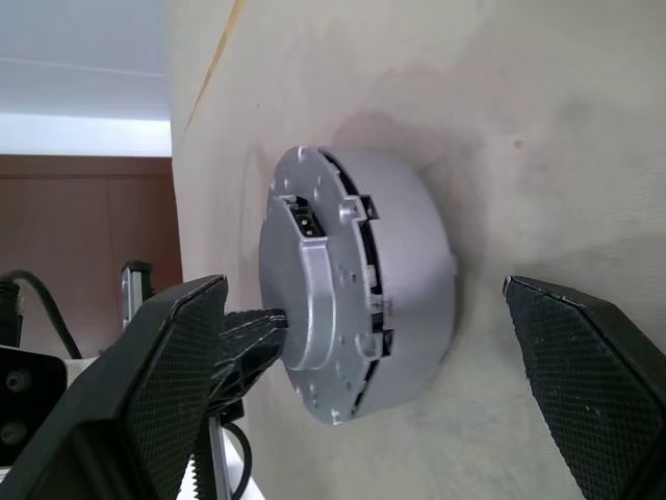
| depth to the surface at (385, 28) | 13cm. |
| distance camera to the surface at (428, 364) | 12cm. |
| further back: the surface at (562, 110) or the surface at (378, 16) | The surface at (378, 16). |
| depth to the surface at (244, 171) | 30cm. |
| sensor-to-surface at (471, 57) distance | 11cm. |
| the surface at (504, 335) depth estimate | 10cm. |
